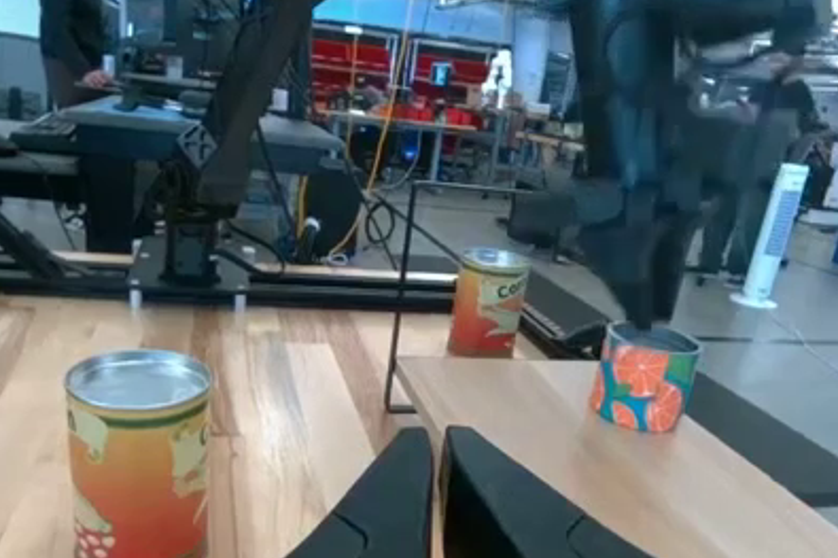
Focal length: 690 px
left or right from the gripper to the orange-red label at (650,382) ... right
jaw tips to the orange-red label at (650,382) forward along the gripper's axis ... 12.6 in
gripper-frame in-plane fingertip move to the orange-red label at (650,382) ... 6.9 in right; 5.2 in down
